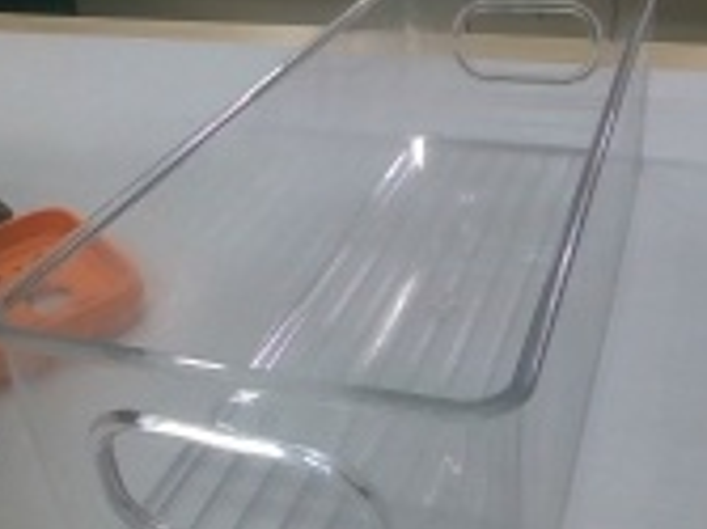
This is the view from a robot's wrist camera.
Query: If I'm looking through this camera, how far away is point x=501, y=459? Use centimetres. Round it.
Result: Around 13 cm.
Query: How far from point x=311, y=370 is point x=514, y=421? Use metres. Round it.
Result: Around 0.14 m.
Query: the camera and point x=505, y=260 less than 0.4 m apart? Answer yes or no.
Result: Yes.
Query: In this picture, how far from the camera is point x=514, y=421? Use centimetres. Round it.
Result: Around 13 cm.
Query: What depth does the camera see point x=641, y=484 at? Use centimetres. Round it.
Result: Around 22 cm.
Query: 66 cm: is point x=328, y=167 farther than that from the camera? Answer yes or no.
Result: No.
